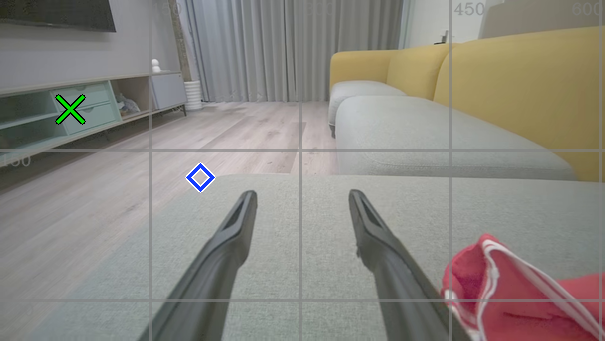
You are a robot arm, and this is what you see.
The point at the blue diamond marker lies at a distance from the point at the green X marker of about 104.2 cm.
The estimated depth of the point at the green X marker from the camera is 141.6 cm.
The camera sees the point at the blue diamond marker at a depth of 126.2 cm.
